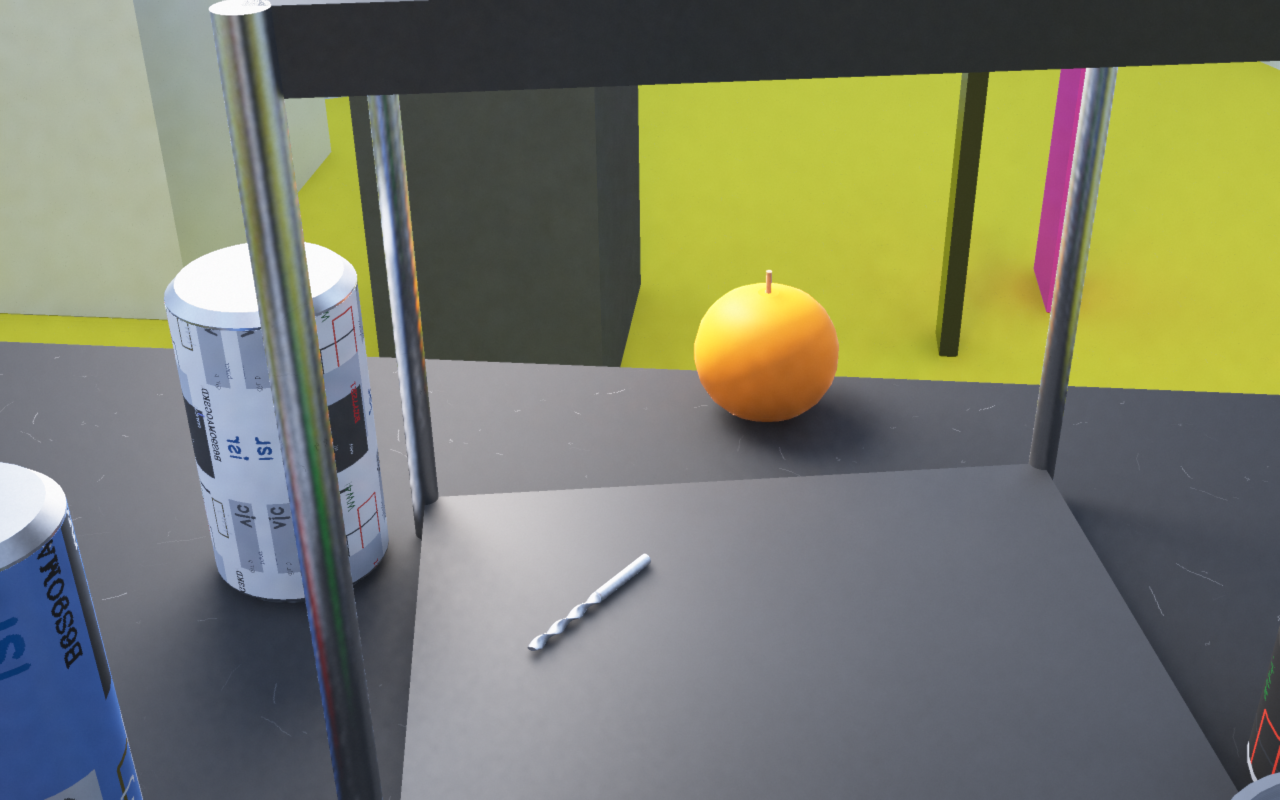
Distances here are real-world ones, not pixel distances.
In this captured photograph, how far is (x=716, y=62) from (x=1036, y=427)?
35.3 centimetres

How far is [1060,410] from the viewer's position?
571mm

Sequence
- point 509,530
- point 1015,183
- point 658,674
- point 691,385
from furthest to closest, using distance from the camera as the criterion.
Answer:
point 1015,183 → point 691,385 → point 509,530 → point 658,674

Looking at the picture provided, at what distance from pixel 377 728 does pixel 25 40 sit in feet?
7.486

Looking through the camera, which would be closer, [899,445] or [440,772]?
[440,772]

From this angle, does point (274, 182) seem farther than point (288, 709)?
No

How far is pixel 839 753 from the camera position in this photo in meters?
0.448

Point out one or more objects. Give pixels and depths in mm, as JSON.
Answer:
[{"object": "can", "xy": [248, 425], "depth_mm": 499}]

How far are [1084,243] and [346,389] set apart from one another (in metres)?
0.274

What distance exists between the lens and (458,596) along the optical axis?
0.518 m

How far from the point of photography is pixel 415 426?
21.64 inches

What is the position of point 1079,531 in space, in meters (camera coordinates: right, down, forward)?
(0.166, 0.050, 0.547)

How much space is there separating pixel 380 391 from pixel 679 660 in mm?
253

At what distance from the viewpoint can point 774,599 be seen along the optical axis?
0.514 m

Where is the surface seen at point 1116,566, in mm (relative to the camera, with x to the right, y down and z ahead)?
(183, 64, 556)

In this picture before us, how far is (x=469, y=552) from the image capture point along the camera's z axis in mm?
540

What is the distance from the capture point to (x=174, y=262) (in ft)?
8.590

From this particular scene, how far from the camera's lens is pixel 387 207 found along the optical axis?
0.505 meters
